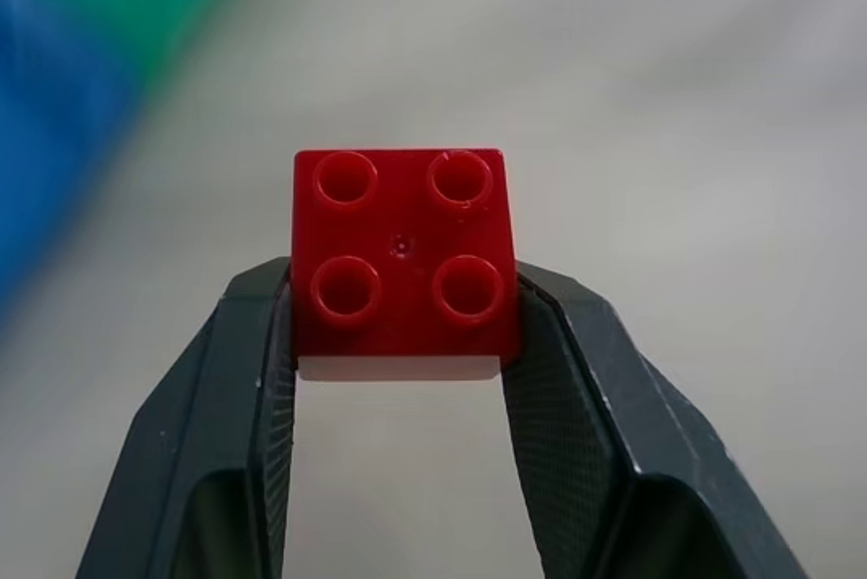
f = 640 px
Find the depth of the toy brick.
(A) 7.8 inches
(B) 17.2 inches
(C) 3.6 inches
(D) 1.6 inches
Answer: C
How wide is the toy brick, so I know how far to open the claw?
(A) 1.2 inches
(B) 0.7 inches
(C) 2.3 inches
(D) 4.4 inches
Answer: A
